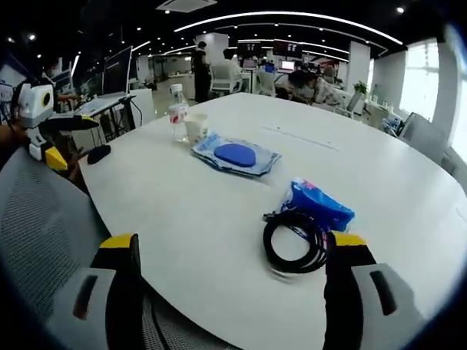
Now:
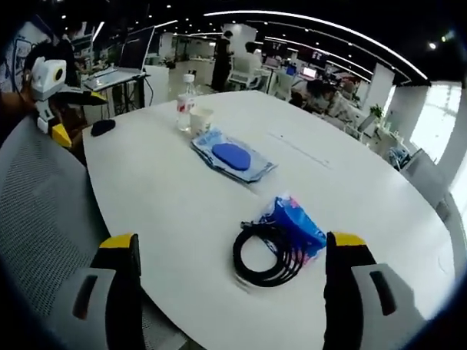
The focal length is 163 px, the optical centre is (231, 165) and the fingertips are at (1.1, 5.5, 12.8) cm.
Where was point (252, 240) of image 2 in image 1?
[279, 230]
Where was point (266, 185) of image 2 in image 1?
[276, 175]
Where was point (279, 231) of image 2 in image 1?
[303, 216]
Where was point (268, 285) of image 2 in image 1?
[308, 270]
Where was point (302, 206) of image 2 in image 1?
[317, 186]
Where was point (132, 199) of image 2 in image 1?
[142, 216]
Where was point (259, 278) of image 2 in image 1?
[296, 266]
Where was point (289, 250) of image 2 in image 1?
[318, 232]
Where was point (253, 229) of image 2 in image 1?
[277, 219]
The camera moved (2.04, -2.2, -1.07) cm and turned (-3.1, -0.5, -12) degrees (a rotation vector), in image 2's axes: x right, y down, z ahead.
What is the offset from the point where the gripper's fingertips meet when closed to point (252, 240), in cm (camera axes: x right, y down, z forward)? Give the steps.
Match in image 1: (279, 230)
Lens distortion: too large to triangulate
Depth ~ 25.5 cm
Right of the camera ~ 3.6 cm
Down from the camera ~ 12.7 cm
Offset = (right, down, depth) - fingertips = (3.6, 12.7, 25.5) - (1.1, 5.5, 12.8) = (2.5, 7.2, 12.7) cm
Between the fingers? no
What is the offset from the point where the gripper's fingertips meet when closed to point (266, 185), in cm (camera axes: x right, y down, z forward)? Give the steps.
Match in image 1: (276, 175)
Lens distortion: small
With the camera's turn undone = (276, 175) rotated by (3.1, 0.5, 12) degrees = (275, 176)
Parallax in x = 275 - 266 = 9 px, too small to triangulate
Depth ~ 36.8 cm
Right of the camera ~ 8.1 cm
Down from the camera ~ 4.6 cm
Offset = (right, down, depth) - fingertips = (8.1, 4.6, 36.8) - (1.1, 5.5, 12.8) = (7.0, -0.9, 24.0) cm
Between the fingers? no
